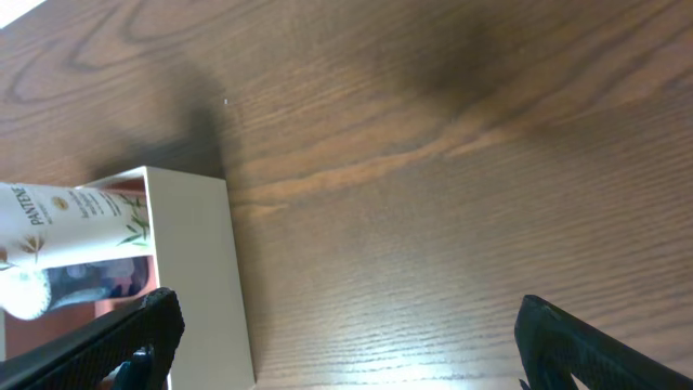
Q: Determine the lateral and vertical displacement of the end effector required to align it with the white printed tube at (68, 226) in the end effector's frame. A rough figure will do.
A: left by 17 centimeters, down by 4 centimeters
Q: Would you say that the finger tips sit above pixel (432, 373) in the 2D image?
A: yes
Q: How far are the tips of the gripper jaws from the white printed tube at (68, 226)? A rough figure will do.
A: 21 centimeters
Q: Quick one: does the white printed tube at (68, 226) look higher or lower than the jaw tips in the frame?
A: higher
